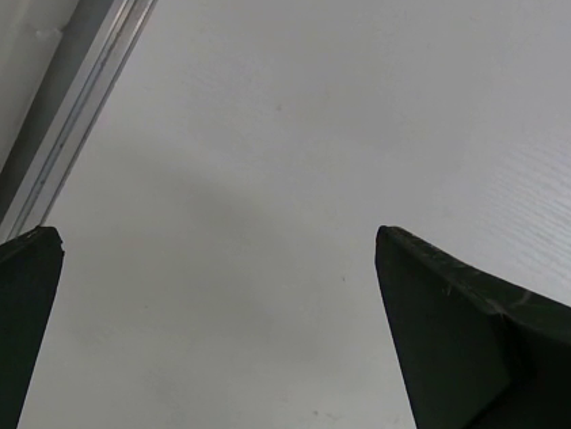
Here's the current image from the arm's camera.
**From the camera, how far is point <308, 322>?**
The depth is 28.9 cm.

**From the camera, how far is point <2, 291>?**
The depth is 11.1 cm.

**From the camera, how far is point <427, 211>?**
The depth is 27.8 cm.

**From the camera, how far is point <265, 386>?**
The depth is 29.3 cm.

**From the camera, how far is point <377, 213>?**
The depth is 28.3 cm.

